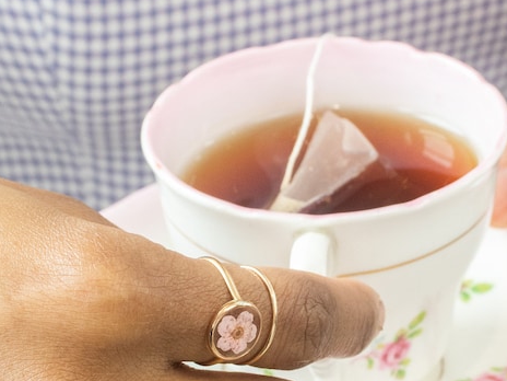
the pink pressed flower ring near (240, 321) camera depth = 35.6cm
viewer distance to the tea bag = 41.5cm
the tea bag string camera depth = 43.4cm
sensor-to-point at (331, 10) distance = 51.0cm
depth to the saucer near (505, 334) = 45.0cm
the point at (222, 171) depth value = 42.5cm
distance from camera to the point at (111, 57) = 48.7cm
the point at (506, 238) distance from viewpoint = 47.0cm
